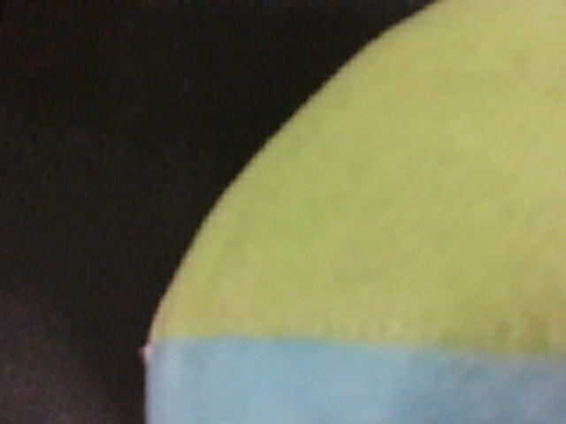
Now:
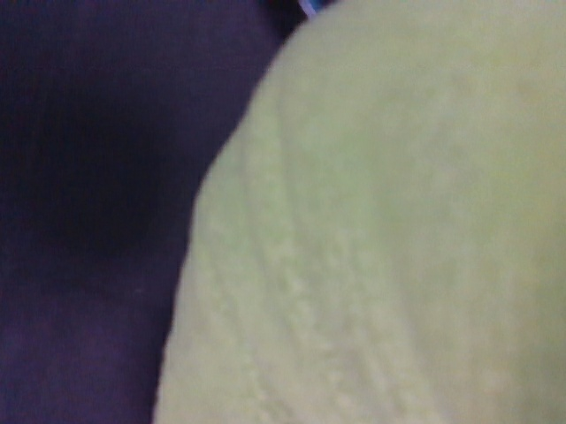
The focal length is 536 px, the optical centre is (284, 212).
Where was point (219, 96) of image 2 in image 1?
out of view
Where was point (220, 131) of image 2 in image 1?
out of view
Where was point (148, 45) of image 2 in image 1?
out of view
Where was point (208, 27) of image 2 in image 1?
out of view
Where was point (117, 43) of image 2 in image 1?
out of view
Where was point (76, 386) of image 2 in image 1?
out of view
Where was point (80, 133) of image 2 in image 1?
out of view
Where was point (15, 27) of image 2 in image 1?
out of view
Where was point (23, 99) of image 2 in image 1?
out of view
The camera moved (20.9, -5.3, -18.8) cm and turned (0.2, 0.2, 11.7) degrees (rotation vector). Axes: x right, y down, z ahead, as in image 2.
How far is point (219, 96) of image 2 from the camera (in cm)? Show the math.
In image 1: out of view, so can't triangulate
Depth ≈ 30.0 cm
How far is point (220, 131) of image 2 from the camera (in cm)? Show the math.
In image 1: out of view, so can't triangulate
Depth ≈ 30.0 cm
